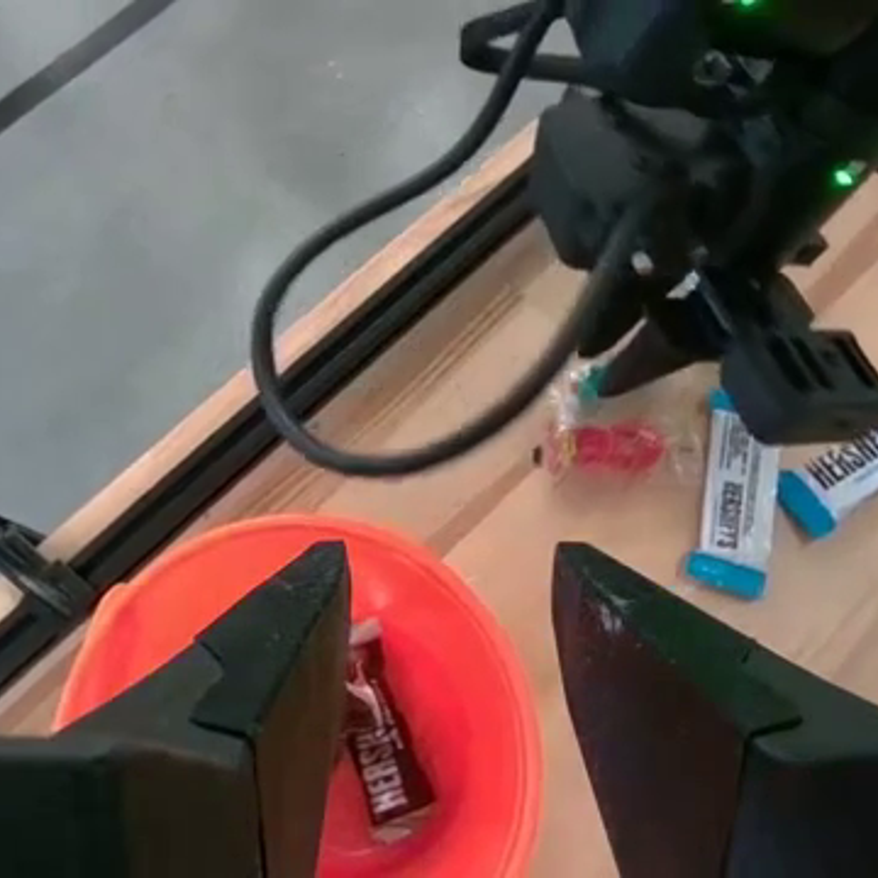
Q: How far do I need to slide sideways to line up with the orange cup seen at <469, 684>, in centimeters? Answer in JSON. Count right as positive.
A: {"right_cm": 1.5}
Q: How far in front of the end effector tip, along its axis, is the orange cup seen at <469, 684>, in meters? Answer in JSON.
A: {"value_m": 0.110}
